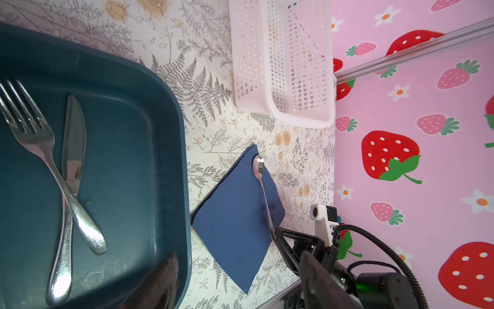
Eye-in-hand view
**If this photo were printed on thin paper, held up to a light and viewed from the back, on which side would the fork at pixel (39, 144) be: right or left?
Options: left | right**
right

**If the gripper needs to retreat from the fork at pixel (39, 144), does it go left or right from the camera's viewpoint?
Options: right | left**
right

